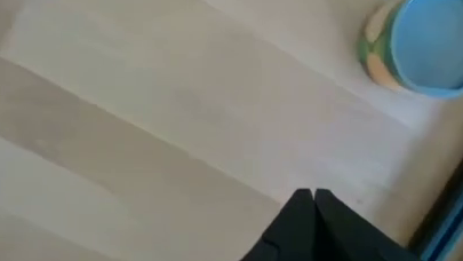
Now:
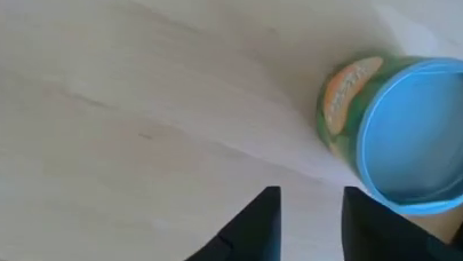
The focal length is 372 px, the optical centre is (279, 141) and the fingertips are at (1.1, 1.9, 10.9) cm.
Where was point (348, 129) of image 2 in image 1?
[384, 31]
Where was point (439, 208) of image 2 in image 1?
[451, 94]
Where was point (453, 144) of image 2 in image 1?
[461, 48]
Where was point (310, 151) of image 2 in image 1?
[354, 76]
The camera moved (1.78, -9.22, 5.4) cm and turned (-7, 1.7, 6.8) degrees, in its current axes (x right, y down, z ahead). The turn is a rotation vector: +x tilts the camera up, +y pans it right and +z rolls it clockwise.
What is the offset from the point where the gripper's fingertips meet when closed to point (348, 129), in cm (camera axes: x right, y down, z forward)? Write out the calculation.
Same point in image 1: (384, 31)
Lens distortion: small
Corrected for the turn = (384, 31) rotated by (7, -1.7, -6.8) degrees = (360, -31)
Shift in y = -31 - 129 = -160 px
Pixels from centre = -31 - 141 = -172 px
Depth = (focal length · move down - pixels from centre · move ahead) / shift = (372 · (-9.22) - (-172) · 5.4) / (-160) = (-3429.84 - (-928.8)) / (-160) = -2501.04 / (-160) = 15.6 cm
Right of the camera = (x - centre x) · depth / focal length = (348 - 279) · 15.6 / 372 = 2.9 cm
Down from the camera = (y - centre y) · depth / focal length = (129 - 141) · 15.6 / 372 = -0.5 cm
Offset = (right, down, depth) - fingertips = (2.9, -0.5, 15.6) - (1.1, 1.9, 10.9) = (1.8, -2.4, 4.7) cm
Would the fingertips close on that exact spot? no
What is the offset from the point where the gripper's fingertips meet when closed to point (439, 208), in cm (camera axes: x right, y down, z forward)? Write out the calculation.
Same point in image 1: (451, 94)
Lens distortion: small
Corrected for the turn = (451, 94) rotated by (7, -1.7, -6.8) degrees = (433, 28)
Shift in y = 28 - 208 = -180 px
Pixels from centre = 28 - 141 = -113 px
Depth = (focal length · move down - pixels from centre · move ahead) / shift = (372 · (-9.22) - (-113) · 5.4) / (-180) = (-3429.84 - (-610.2)) / (-180) = -2819.64 / (-180) = 15.7 cm
Right of the camera = (x - centre x) · depth / focal length = (439 - 279) · 15.7 / 372 = 6.8 cm
Down from the camera = (y - centre y) · depth / focal length = (208 - 141) · 15.7 / 372 = 2.8 cm
Offset = (right, down, depth) - fingertips = (6.8, 2.8, 15.7) - (1.1, 1.9, 10.9) = (5.7, 0.9, 4.8) cm
Would the fingertips close on that exact spot? no
